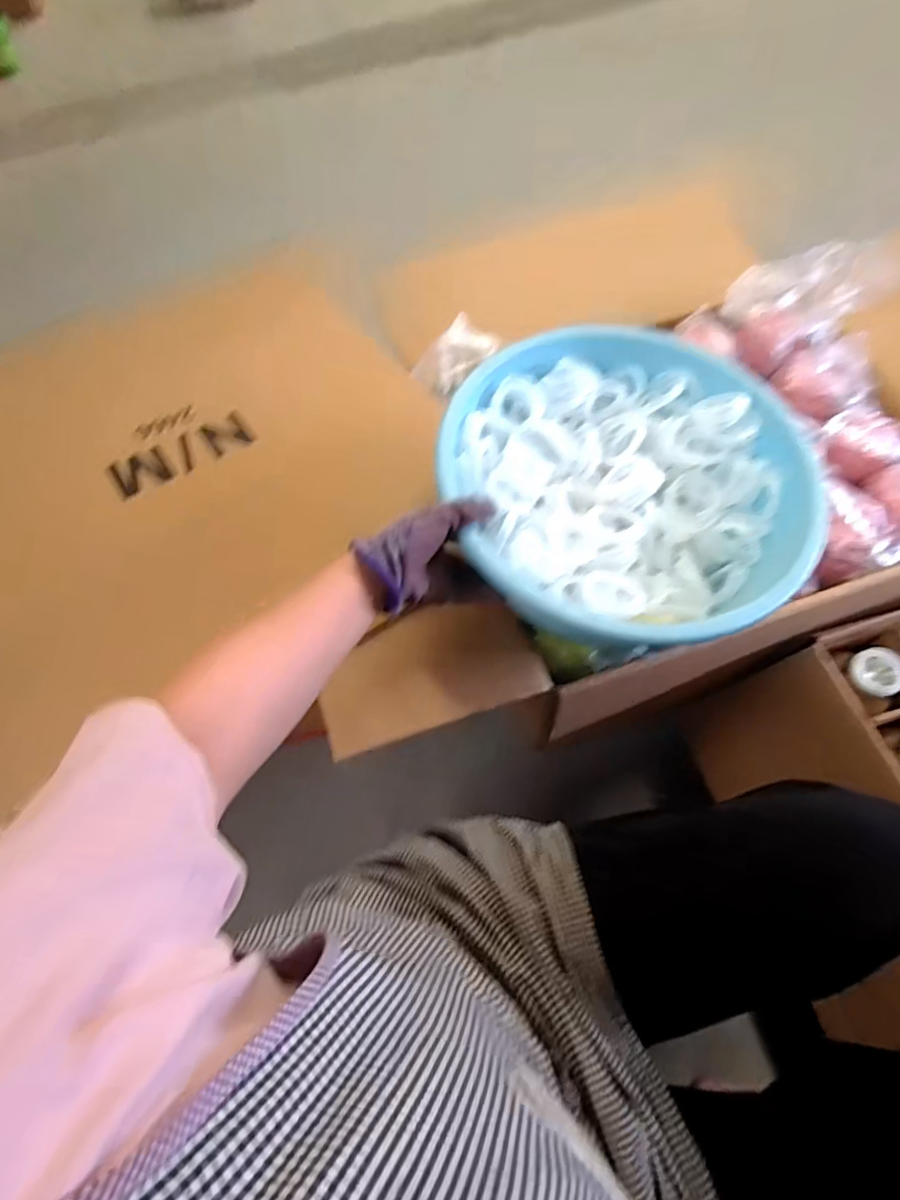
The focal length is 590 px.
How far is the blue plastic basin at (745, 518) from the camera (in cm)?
58.8
